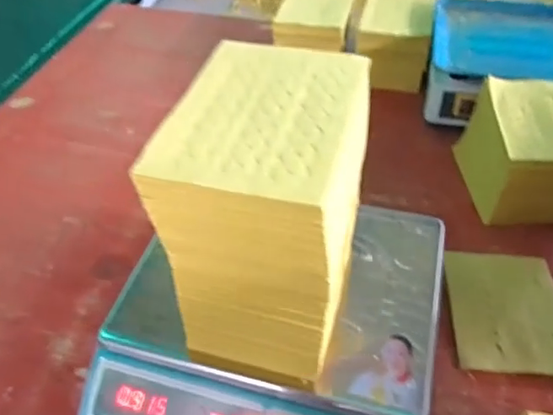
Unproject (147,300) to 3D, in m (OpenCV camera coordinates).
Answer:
(-0.129, 0.093, 0.508)

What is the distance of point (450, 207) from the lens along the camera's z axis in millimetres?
689

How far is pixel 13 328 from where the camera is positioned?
1.934 feet

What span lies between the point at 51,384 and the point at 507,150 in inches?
22.82

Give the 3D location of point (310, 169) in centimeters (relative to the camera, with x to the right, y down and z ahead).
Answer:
(2.0, -2.3, 30.4)

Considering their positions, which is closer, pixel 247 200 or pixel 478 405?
pixel 247 200

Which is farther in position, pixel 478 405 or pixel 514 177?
pixel 514 177

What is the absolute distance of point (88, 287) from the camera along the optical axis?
63.0 cm

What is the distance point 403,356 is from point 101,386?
0.902 feet

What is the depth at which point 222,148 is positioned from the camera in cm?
32.1

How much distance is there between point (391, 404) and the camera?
414 millimetres

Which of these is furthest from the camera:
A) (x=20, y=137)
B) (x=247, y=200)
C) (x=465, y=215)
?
(x=20, y=137)

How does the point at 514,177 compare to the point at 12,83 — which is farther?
the point at 12,83

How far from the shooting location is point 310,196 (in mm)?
285

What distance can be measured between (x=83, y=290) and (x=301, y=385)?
328mm

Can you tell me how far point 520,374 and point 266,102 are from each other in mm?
399

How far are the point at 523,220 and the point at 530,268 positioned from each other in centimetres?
6.3

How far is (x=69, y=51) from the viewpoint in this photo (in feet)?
3.374

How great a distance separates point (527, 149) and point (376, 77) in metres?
0.338

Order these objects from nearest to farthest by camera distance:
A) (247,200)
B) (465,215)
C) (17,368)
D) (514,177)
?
(247,200), (17,368), (514,177), (465,215)

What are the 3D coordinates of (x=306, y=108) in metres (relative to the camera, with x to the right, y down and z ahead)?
(0.020, -0.067, 0.346)

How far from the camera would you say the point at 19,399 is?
536mm

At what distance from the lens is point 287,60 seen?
38.3cm
